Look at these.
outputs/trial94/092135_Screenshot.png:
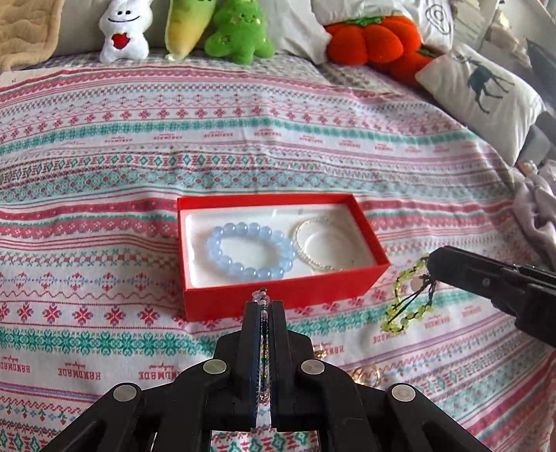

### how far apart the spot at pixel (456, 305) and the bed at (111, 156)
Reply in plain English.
Estimated: 47 centimeters.

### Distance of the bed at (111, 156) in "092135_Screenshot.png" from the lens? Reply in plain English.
30 centimeters from the camera.

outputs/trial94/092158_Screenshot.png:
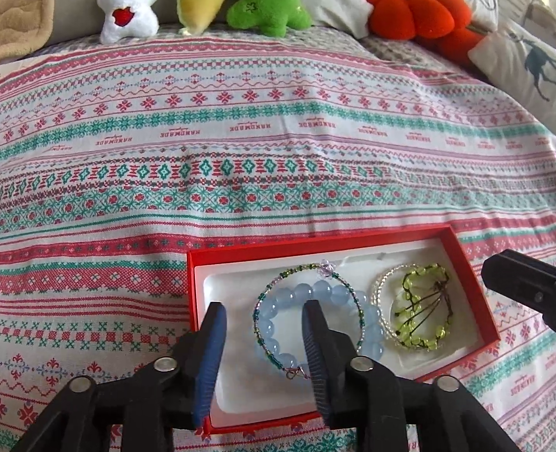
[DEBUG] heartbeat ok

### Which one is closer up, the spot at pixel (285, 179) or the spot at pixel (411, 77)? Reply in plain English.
The spot at pixel (285, 179) is in front.

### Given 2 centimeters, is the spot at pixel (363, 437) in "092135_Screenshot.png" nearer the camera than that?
No.

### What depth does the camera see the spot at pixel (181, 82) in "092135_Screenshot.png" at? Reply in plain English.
The depth is 42 centimeters.

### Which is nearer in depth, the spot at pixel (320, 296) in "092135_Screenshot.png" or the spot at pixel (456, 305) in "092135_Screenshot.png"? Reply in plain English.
Pretty sure it's the spot at pixel (320, 296) in "092135_Screenshot.png".

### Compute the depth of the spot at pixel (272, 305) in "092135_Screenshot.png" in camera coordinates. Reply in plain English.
That's 12 centimeters.

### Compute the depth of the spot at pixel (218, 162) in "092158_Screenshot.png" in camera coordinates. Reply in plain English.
It's 24 centimeters away.

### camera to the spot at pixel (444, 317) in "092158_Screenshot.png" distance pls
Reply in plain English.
It's 16 centimeters away.

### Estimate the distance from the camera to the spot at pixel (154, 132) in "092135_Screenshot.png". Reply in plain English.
Looks like 37 centimeters.

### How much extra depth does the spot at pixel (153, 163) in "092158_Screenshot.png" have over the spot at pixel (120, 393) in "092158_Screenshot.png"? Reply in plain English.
The gap is 17 centimeters.

